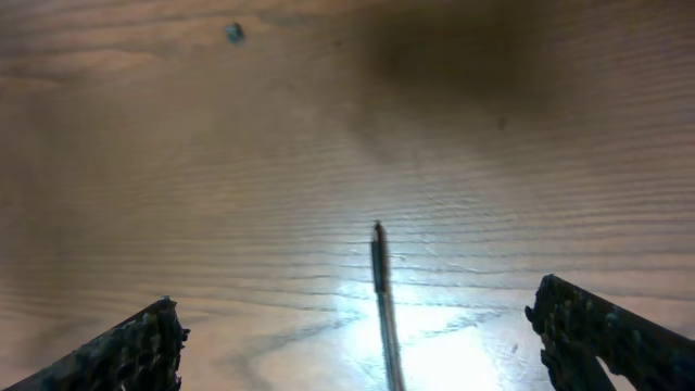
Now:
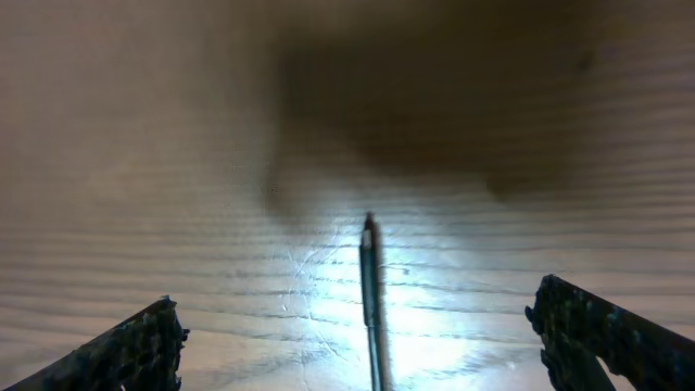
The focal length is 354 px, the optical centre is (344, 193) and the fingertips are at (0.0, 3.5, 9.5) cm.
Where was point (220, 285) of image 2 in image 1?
[280, 272]
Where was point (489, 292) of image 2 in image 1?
[458, 272]
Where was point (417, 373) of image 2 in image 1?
[414, 332]
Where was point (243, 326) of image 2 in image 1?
[295, 301]
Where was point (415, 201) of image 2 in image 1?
[406, 211]
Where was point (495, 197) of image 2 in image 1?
[458, 207]
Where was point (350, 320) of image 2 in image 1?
[367, 295]
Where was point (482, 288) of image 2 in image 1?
[454, 269]
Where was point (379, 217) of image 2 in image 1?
[383, 223]
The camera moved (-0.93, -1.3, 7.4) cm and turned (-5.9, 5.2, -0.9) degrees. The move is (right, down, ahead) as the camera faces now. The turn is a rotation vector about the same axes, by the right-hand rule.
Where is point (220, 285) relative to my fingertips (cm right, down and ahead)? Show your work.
Same point in image 1: (280, 272)
Lens distortion: small
With the camera's turn undone = (280, 272) rotated by (5.9, -5.2, 0.9) degrees = (247, 234)
Parallax in y = 234 - 285 = -51 px
Pixels from centre = 234 - 193 = 41 px
Depth = (focal length * move down - pixels from centre * move ahead) / parallax = (354 * (-1.3) - 41 * 7.4) / (-51) = (-460.2 - 303.4) / (-51) = -763.6 / (-51) = 15.0 cm
Right of the camera = (x - centre x) * depth / focal length = (220 - 344) * 15.0 / 354 = -5.3 cm
Down from the camera = (y - centre y) * depth / focal length = (285 - 193) * 15.0 / 354 = 3.9 cm
From the fingertips = (right, down, depth) - fingertips = (-5.3, 3.9, 15.0) - (0.0, 3.5, 9.5) = (-5.3, 0.4, 5.5) cm
Is that point where the fingertips would close? no
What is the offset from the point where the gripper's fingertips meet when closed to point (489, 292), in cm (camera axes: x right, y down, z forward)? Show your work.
Same point in image 1: (458, 272)
Lens distortion: small
With the camera's turn undone = (458, 272) rotated by (5.9, -5.2, 0.9) degrees = (421, 234)
Parallax in x = 421 - 489 = -68 px
Pixels from centre = 421 - 344 = 77 px
Depth = (focal length * move right - pixels from centre * move ahead) / parallax = (354 * (-0.93) - 77 * 7.4) / (-68) = (-329.22 - 569.8) / (-68) = -899.02 / (-68) = 13.2 cm
Right of the camera = (x - centre x) * depth / focal length = (489 - 344) * 13.2 / 354 = 5.4 cm
Down from the camera = (y - centre y) * depth / focal length = (292 - 193) * 13.2 / 354 = 3.7 cm
From the fingertips = (right, down, depth) - fingertips = (5.4, 3.7, 13.2) - (0.0, 3.5, 9.5) = (5.4, 0.2, 3.7) cm
Is that point where the fingertips would close? no
